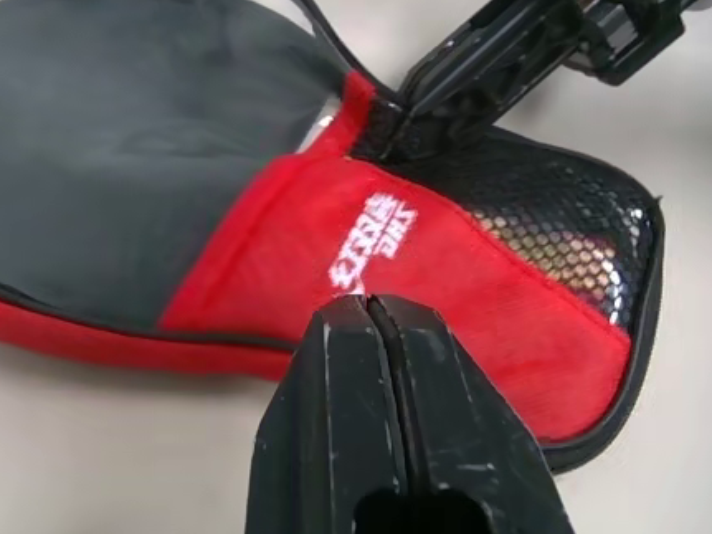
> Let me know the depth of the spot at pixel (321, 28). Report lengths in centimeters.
25.3
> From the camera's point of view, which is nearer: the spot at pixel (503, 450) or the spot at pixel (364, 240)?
spot at pixel (503, 450)
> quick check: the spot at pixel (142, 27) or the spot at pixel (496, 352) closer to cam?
spot at pixel (496, 352)
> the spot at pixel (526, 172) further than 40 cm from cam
No.
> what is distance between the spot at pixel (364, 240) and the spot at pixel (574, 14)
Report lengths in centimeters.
9.8
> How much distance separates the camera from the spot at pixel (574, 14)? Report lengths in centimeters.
20.6
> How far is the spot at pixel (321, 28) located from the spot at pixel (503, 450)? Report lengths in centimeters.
22.0
